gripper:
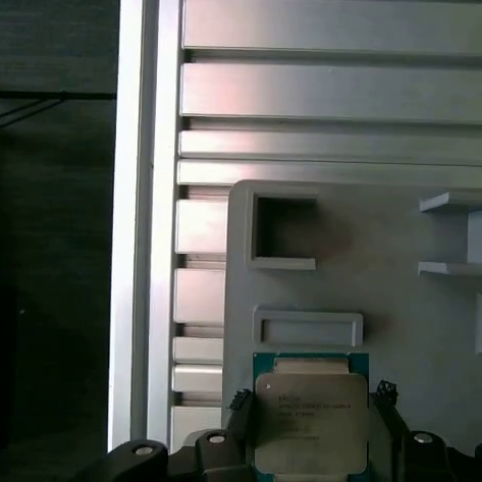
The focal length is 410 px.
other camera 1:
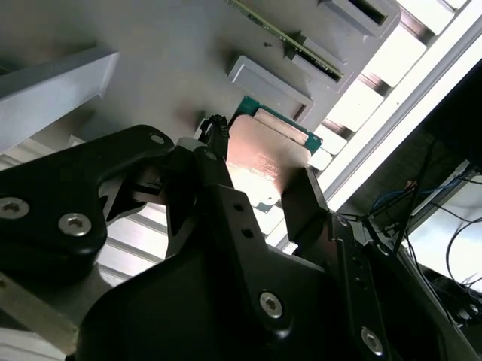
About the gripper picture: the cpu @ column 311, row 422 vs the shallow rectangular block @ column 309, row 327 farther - the shallow rectangular block
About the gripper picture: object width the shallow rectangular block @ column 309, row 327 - 0.02 m
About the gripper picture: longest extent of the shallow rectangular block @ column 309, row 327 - 0.06 m
